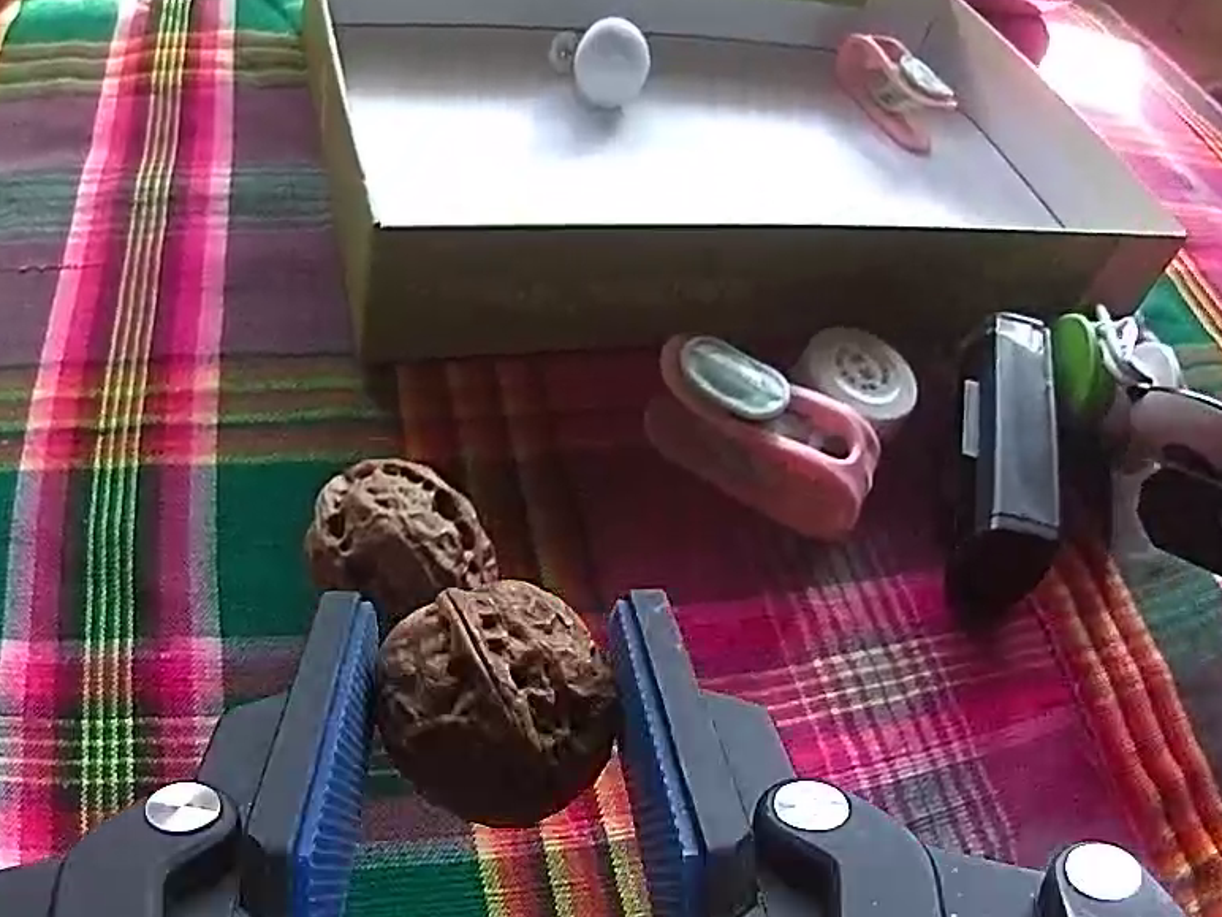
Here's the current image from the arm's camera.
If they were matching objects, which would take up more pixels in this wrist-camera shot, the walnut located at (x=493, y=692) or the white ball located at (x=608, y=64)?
The walnut

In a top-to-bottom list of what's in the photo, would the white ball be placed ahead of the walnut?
Yes

